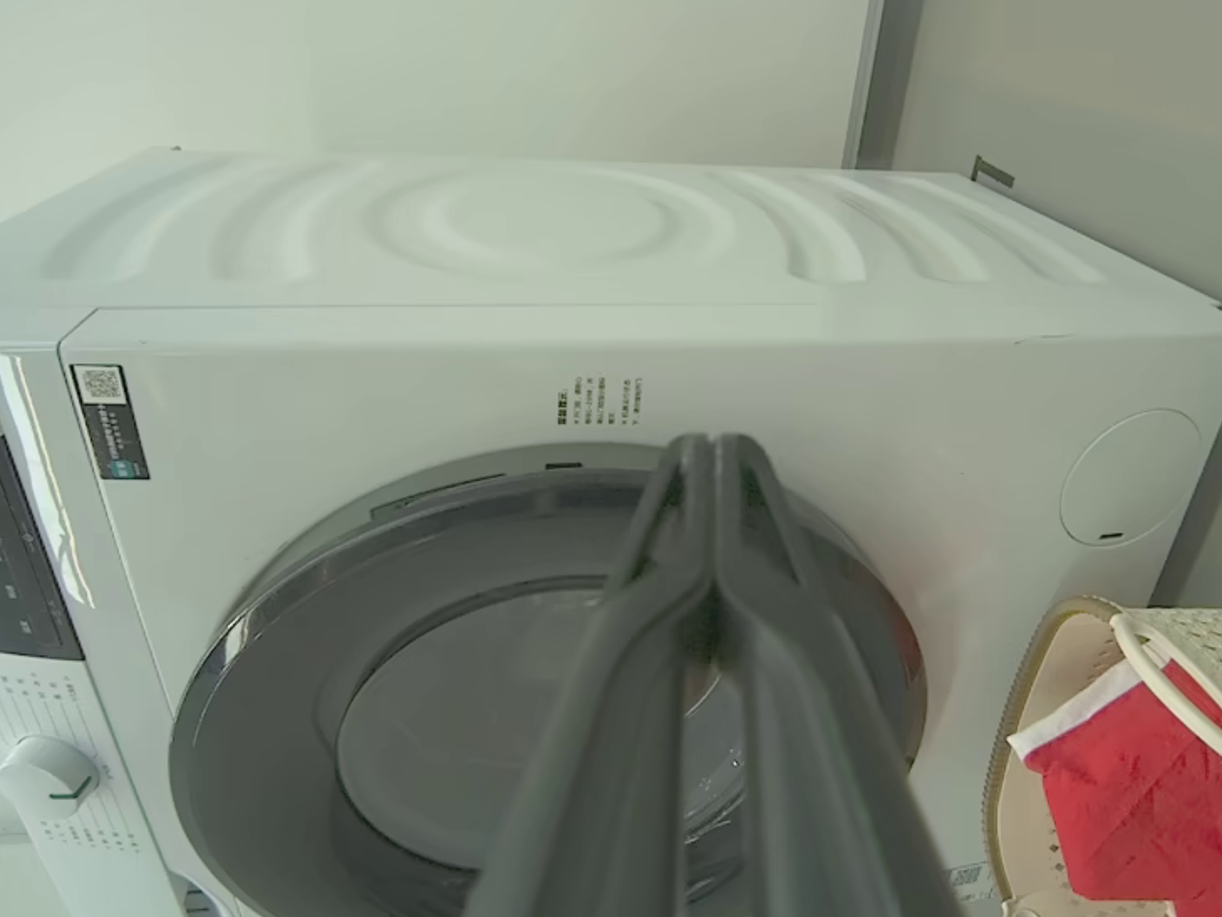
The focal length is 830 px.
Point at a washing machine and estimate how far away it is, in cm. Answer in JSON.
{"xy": [262, 413], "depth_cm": 41.0}
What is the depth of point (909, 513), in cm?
50.0
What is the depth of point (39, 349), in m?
0.382
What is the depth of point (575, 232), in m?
0.578
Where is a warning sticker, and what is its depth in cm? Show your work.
Position in the image: (597, 404)
Opposite edges: (555, 401), (642, 401)
Apparent span = 642 - 555 = 87 px
True span ≈ 4.7 cm
Distance = focal length × true span / apparent span = 830 × 4.7 / 87 = 44.8 cm
